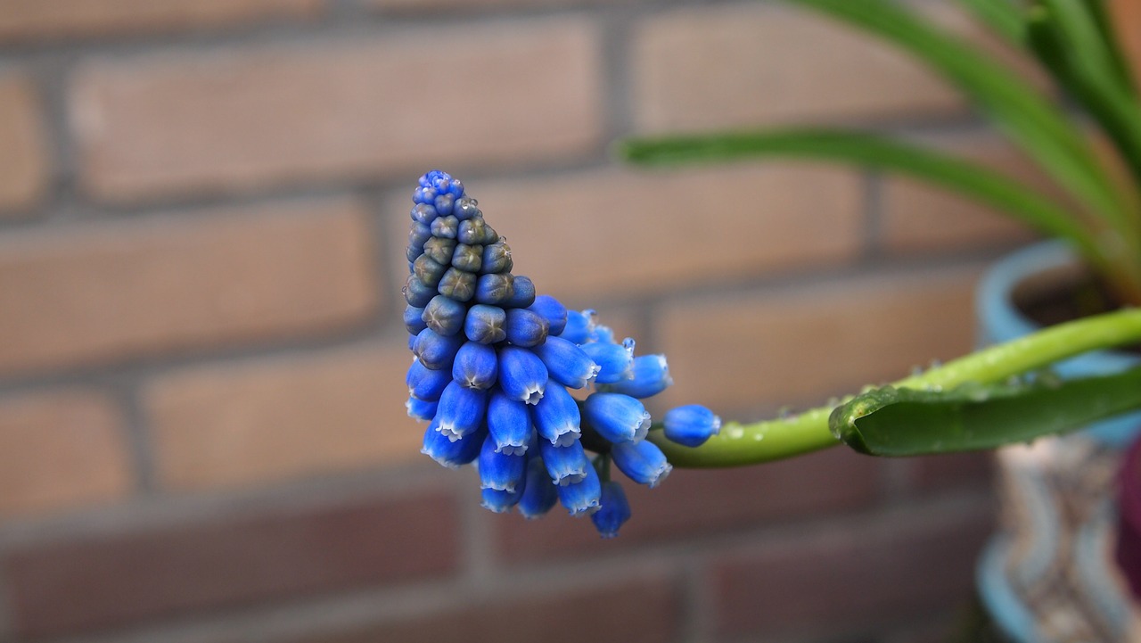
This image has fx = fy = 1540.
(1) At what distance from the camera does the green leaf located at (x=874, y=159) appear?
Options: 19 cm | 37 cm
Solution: 37 cm
